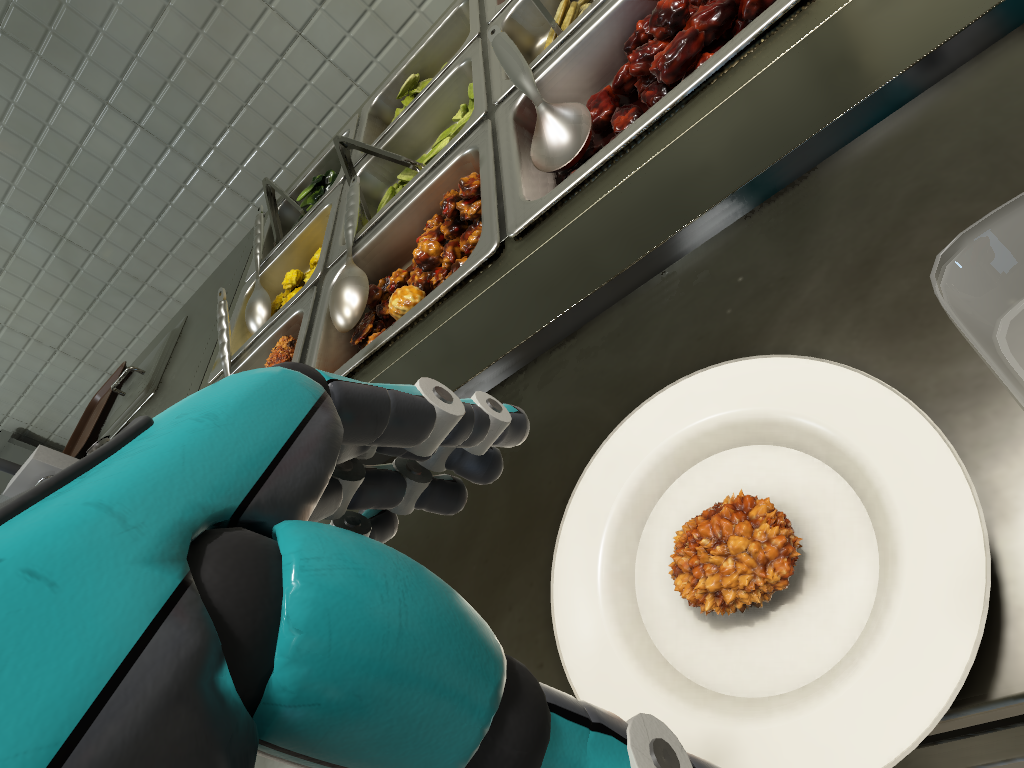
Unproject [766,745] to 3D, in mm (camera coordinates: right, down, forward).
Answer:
(91, 130, 228)

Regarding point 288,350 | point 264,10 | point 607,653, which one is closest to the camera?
point 607,653

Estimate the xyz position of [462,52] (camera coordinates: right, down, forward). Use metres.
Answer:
(-0.075, -0.505, 0.966)

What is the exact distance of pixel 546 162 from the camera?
632 mm

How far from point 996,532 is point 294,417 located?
0.257m

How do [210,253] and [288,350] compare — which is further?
[210,253]

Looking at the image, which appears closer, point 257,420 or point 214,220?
point 257,420

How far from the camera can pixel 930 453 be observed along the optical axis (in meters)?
0.235

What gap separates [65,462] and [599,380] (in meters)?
1.298

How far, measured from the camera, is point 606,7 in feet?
2.164

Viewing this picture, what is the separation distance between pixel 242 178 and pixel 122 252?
603mm

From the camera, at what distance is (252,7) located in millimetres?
1821

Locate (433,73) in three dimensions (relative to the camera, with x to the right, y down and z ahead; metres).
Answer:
(-0.150, -0.592, 1.210)

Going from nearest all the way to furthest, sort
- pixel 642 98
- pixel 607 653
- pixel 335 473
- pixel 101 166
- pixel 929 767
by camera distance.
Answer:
pixel 335 473
pixel 607 653
pixel 929 767
pixel 642 98
pixel 101 166

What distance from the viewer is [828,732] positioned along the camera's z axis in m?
0.216

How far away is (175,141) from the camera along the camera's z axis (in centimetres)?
209.3

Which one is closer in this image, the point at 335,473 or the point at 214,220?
the point at 335,473

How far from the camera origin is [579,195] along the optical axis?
0.521 metres

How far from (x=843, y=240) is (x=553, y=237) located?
0.235 metres

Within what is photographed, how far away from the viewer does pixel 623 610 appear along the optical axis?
30.6cm

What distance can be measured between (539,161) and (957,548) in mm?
516

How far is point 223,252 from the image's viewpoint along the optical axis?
94.92 inches

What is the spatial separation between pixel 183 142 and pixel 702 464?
2289 millimetres
